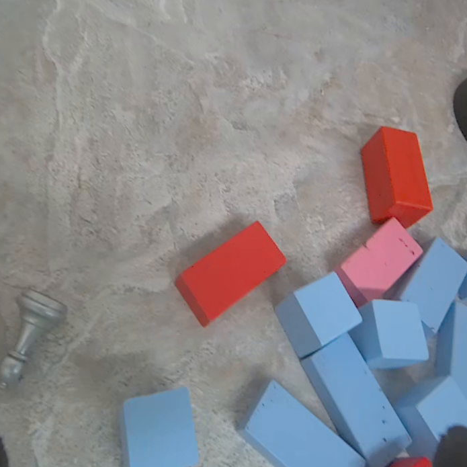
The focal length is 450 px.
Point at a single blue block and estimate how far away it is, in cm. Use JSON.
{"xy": [158, 433], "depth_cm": 18.7}
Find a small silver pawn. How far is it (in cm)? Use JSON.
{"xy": [30, 336], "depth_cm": 20.7}
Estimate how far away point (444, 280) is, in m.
0.28
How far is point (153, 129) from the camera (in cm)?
29.2
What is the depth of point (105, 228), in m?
0.25
